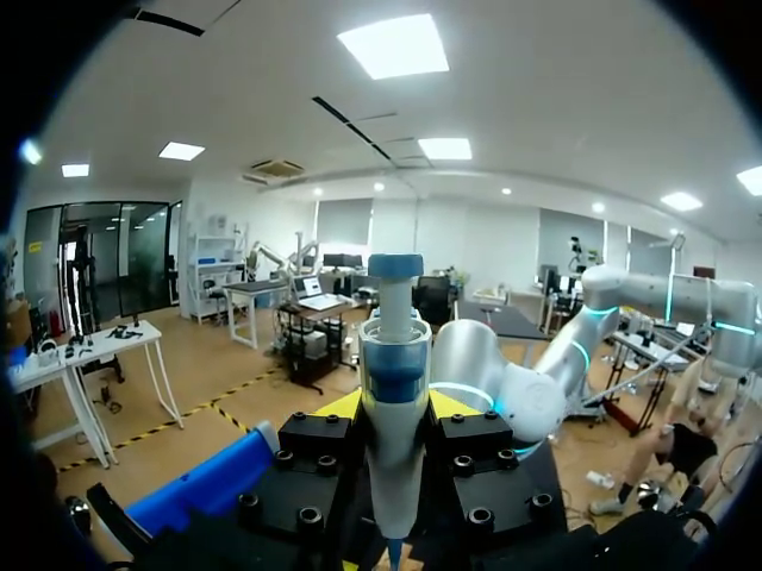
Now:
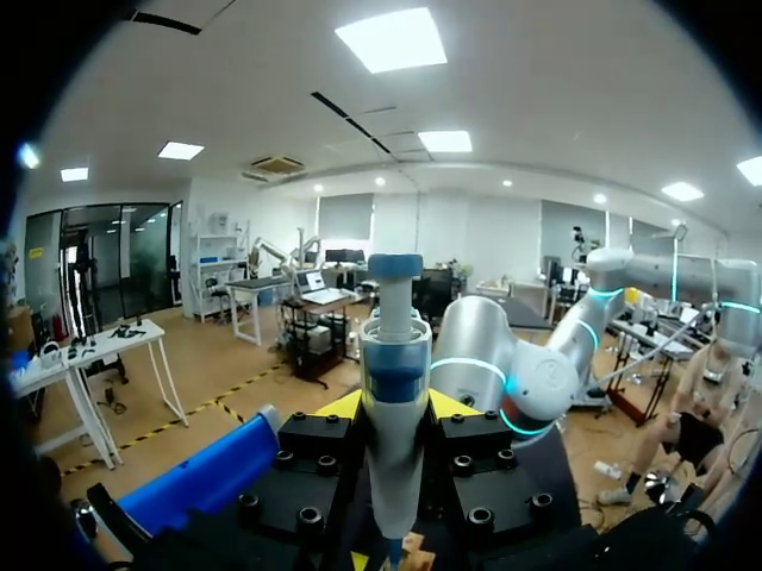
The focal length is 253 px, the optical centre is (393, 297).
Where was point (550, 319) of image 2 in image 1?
[546, 328]
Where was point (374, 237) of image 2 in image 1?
[372, 242]
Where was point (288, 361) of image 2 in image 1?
[284, 365]
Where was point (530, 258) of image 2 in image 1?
[527, 267]
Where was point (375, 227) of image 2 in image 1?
[373, 232]
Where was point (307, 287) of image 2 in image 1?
[304, 292]
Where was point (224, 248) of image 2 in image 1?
[222, 249]
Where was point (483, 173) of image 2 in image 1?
[483, 180]
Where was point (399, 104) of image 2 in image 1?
[400, 110]
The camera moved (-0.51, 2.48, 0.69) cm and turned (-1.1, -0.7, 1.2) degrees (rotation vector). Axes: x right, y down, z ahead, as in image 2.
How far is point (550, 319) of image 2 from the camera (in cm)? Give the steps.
Match in image 1: (546, 328)
Lens distortion: too large to triangulate
Estimated depth: about 412.9 cm
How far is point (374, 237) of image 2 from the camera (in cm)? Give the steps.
Match in image 1: (372, 242)
Lens distortion: small
Without the rotation = (372, 242) rotated by (1.1, 0.7, -1.2) degrees = (374, 237)
Parallax in x = 374 - 374 = 0 px, too small to triangulate
Estimated depth: about 565.3 cm
